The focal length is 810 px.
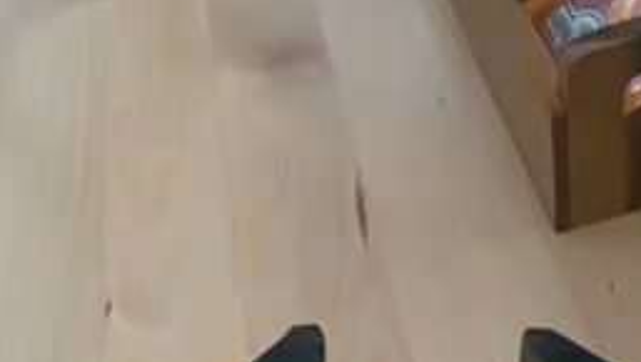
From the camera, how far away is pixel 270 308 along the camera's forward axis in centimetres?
24.9

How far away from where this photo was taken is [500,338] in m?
0.222

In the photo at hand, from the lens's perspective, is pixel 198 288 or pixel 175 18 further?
pixel 175 18

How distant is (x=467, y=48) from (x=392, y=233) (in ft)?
0.293

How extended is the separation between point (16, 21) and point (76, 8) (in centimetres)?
3.2

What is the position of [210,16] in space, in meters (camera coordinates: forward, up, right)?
(0.365, 0.072, -0.048)

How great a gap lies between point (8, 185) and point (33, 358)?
8.8 centimetres

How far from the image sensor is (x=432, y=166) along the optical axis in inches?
10.68

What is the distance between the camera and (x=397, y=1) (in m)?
0.337

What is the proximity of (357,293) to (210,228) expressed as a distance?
0.205 ft

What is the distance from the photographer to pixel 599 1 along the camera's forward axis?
0.245 m

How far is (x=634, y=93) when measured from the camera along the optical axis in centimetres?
20.7

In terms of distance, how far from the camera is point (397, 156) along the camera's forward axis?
27.9cm

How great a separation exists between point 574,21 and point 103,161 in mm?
180

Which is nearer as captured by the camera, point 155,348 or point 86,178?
point 155,348

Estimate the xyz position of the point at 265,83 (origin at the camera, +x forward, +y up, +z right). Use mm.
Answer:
(324, 38, -21)

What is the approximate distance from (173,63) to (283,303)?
5.58 inches

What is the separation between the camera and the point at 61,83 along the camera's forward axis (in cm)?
36.1

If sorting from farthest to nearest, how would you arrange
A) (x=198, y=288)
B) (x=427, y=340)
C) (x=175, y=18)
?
1. (x=175, y=18)
2. (x=198, y=288)
3. (x=427, y=340)

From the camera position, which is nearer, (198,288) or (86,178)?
(198,288)

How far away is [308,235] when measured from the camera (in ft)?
0.869

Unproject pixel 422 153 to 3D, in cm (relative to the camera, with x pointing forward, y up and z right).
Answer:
(27.7, 0.9, 3.5)

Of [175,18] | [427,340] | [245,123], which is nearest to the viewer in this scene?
[427,340]
